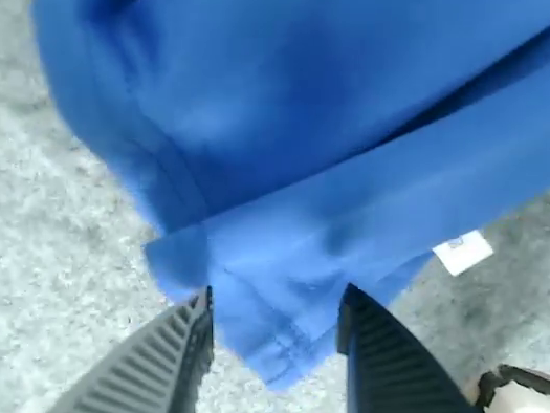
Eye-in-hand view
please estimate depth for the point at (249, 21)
4.4 in
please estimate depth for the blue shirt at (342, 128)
5.3 in
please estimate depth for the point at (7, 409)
6.6 in
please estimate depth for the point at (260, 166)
5.3 in
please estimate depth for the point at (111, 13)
4.1 in
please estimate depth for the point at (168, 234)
5.5 in
